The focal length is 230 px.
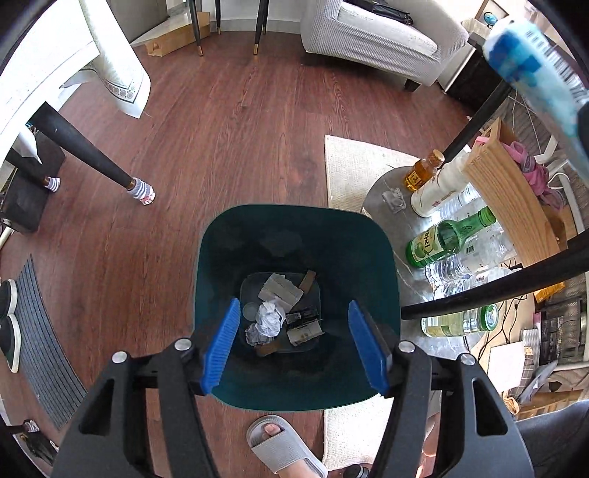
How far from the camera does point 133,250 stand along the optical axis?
478 millimetres

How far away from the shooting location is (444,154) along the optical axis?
15.52 inches

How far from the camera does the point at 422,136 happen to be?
77.5cm

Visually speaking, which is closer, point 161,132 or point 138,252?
point 138,252

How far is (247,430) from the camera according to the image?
1.232ft

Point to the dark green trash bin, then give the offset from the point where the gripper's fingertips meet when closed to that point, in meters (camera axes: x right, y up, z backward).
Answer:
(295,232), offset (0.004, 0.051, -0.183)

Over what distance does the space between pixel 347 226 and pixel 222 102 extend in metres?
0.71

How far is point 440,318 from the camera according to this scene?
0.33 meters

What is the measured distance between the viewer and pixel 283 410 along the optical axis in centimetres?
17.8

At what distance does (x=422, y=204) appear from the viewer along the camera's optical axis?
431 millimetres

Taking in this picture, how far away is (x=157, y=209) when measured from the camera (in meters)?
0.52

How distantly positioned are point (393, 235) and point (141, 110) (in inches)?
20.70

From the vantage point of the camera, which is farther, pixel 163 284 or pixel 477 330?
pixel 163 284

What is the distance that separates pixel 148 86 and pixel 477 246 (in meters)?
0.59

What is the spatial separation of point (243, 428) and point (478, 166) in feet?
2.17

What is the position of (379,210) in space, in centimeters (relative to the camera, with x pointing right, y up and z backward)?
(18.3, 7.0, -44.7)

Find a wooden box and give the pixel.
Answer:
(512, 206)

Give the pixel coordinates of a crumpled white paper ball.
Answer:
(271,318)

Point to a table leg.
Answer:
(85, 154)

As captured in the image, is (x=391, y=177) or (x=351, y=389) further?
(x=391, y=177)

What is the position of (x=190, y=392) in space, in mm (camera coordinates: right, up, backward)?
(-31, -45, -52)
